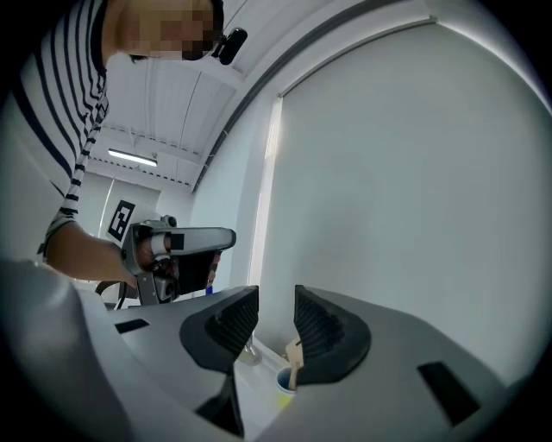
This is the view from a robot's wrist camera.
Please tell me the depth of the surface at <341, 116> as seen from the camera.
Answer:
I'd say 18.0 inches.
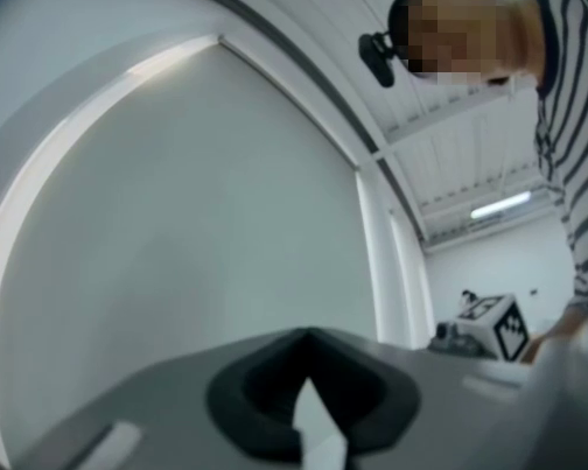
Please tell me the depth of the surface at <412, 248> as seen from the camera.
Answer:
I'd say 93.8 inches.
